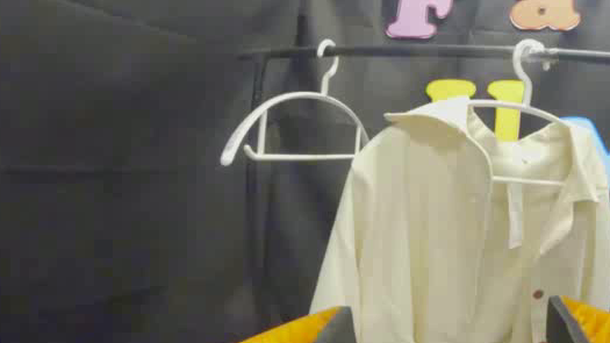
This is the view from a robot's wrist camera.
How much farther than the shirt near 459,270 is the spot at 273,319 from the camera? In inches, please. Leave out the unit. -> 36.9
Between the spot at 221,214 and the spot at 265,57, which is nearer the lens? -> spot at 265,57
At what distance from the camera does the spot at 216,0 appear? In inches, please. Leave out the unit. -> 42.9
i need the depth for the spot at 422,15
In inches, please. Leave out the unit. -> 46.7
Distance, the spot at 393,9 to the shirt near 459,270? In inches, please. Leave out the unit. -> 47.6
